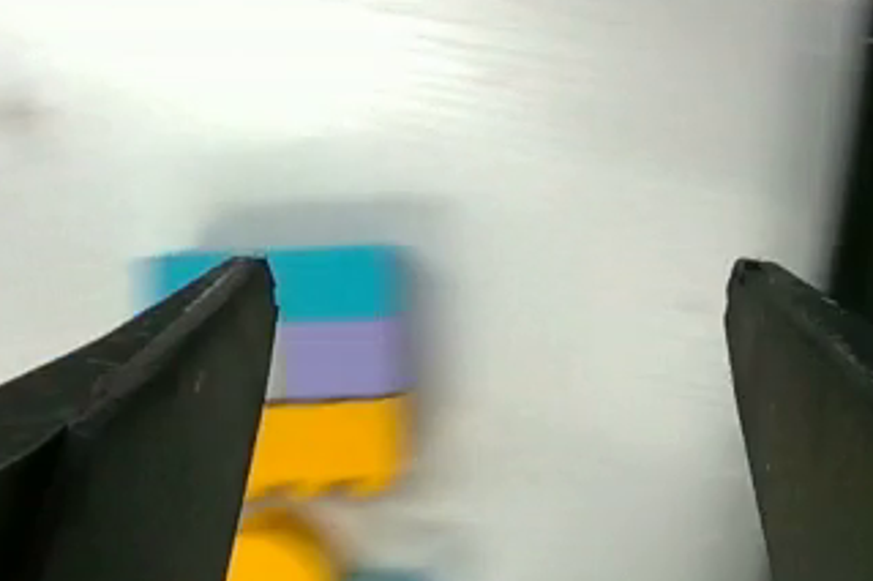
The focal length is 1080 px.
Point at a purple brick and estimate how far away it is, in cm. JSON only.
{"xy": [326, 361], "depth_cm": 26.9}
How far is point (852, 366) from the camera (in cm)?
10.1
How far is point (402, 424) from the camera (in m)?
0.273
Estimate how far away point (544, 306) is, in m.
0.300
